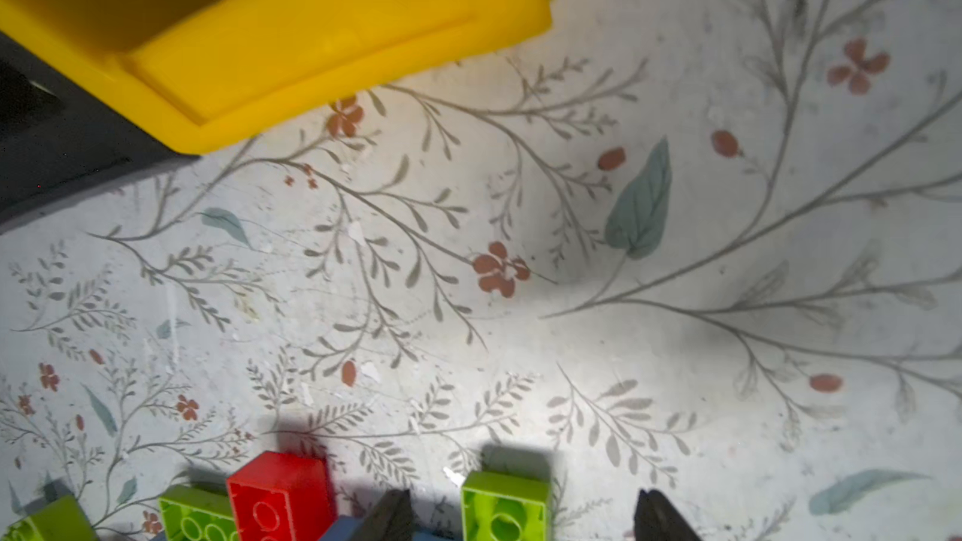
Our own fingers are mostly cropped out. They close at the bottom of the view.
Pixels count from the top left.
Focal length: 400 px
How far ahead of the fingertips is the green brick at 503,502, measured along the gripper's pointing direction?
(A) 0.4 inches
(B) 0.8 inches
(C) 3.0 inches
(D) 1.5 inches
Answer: (D) 1.5 inches
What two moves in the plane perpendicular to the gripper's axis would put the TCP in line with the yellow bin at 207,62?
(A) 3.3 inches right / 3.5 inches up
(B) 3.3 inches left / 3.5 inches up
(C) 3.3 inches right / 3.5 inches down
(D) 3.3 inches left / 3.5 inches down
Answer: (B) 3.3 inches left / 3.5 inches up
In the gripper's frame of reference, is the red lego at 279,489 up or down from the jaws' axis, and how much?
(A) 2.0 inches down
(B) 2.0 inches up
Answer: (A) 2.0 inches down
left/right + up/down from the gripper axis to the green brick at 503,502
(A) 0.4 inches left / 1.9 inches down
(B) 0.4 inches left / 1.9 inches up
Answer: (A) 0.4 inches left / 1.9 inches down
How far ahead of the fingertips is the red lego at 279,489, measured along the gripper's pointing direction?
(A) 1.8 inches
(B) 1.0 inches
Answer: (A) 1.8 inches
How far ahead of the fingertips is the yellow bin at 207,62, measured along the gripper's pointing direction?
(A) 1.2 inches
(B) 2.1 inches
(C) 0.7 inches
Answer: (B) 2.1 inches
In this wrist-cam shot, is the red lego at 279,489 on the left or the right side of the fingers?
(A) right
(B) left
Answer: (B) left
